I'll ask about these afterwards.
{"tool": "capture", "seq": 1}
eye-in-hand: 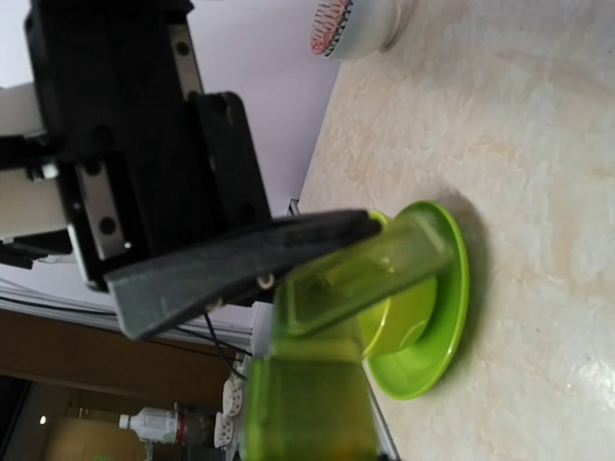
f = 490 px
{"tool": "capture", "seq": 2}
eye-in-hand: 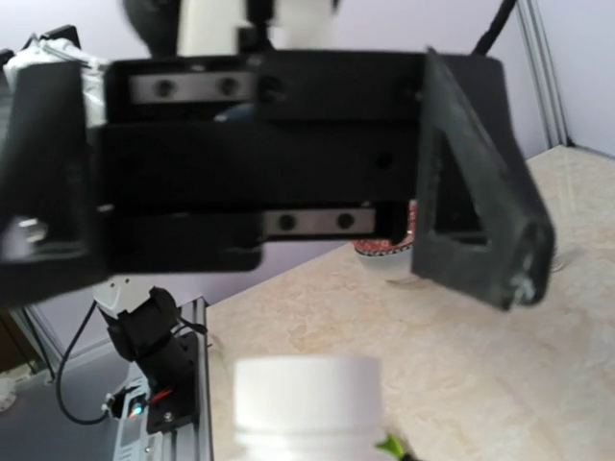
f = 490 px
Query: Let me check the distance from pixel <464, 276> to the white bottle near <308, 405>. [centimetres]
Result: 5.2 cm
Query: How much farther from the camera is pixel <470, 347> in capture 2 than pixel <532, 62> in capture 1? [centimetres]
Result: 20.3 cm
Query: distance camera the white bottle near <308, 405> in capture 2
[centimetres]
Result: 7.6 cm
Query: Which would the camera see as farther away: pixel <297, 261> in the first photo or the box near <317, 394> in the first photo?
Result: pixel <297, 261> in the first photo
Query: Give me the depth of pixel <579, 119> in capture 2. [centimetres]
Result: 81.8 cm
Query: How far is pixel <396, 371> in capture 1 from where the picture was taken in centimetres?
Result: 36.6 cm
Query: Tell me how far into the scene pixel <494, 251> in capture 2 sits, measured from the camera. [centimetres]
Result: 9.2 cm
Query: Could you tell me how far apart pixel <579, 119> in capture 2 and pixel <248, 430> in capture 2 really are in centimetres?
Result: 93.6 cm
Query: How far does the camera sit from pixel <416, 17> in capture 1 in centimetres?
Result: 48.3 cm
